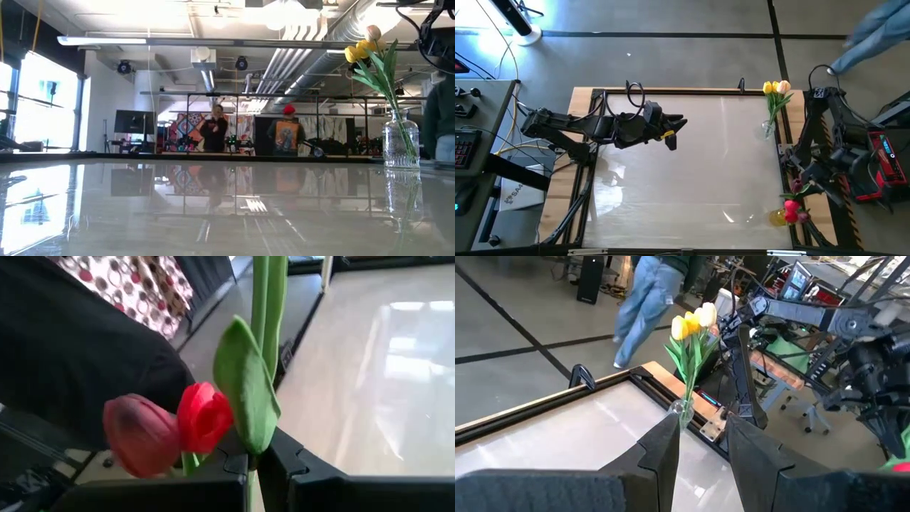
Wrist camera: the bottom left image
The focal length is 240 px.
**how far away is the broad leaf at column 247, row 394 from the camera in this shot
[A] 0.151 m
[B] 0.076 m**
[B] 0.076 m

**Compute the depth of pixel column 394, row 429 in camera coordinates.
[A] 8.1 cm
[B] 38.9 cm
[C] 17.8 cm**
[B] 38.9 cm

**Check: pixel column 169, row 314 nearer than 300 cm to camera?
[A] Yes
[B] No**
[A] Yes

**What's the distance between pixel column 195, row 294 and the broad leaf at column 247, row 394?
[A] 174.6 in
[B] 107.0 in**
[B] 107.0 in

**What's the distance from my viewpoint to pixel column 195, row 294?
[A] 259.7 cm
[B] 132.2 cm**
[A] 259.7 cm

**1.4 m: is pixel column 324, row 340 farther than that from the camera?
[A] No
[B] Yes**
[A] No

